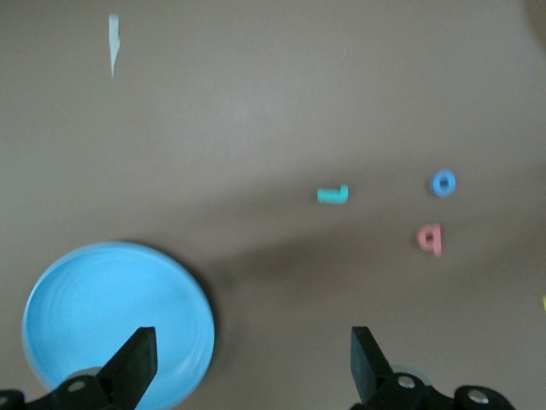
Which side of the fingers is the blue plate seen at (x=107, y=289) on, and how far over (m)?
Answer: left: 0.173 m
After going 0.4 m forward, am I still short of the blue plate? True or false?
Answer: false
